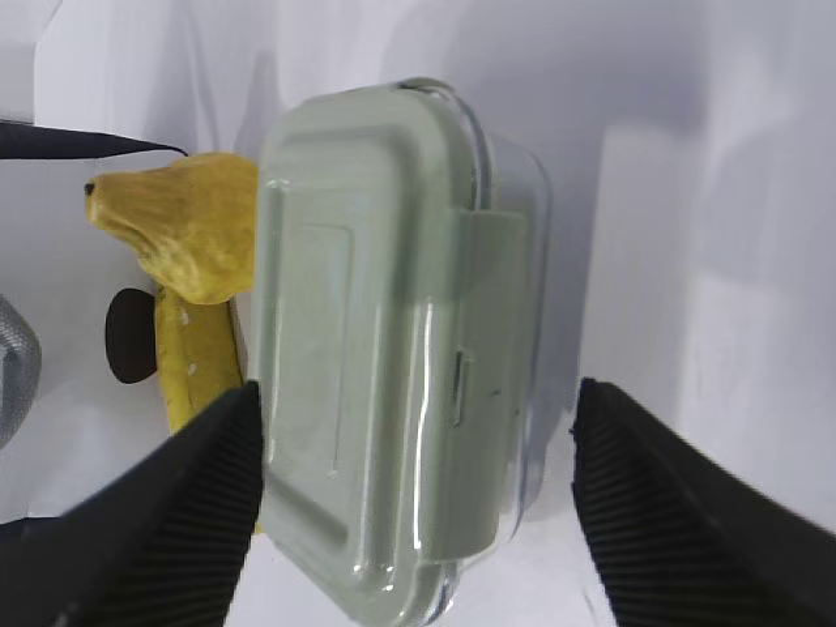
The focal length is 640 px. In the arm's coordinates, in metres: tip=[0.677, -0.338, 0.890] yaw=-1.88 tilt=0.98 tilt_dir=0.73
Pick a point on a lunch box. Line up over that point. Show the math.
Lunch box: at (380, 354)
Spot straight below the gripper: (640, 385)
Offset right in the picture: about -0.032 m
Offset up in the picture: about 0.010 m
Picture right, in the arm's axes = (cos(yaw), sin(yaw)) = (cos(-1.88), sin(-1.88)) = (-0.304, -0.953)
Picture up, in the arm's axes = (-sin(yaw), cos(yaw)) = (0.953, -0.304)
Move = offset right * picture right + offset up * picture up = -0.032 * (-0.304, -0.953) + 0.010 * (0.953, -0.304) = (0.019, 0.027) m
New position = tip + move = (0.677, -0.338) + (0.019, 0.027) = (0.696, -0.311) m
Length of the move = sqrt(0.019^2 + 0.027^2) = 0.033 m
Already lined up (within 0.02 m)? 0.033 >= 0.02, so no
